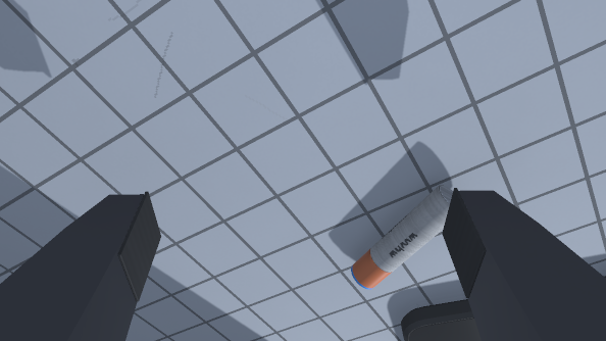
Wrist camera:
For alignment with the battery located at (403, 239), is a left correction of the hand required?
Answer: no
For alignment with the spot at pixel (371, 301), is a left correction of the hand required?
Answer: no
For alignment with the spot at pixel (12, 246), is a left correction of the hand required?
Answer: yes
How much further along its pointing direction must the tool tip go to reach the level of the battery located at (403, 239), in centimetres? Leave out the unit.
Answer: 1.2
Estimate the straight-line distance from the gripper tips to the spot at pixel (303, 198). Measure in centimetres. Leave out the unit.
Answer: 2.5
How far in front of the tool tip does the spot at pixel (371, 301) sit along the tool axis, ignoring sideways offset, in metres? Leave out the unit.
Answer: 0.021
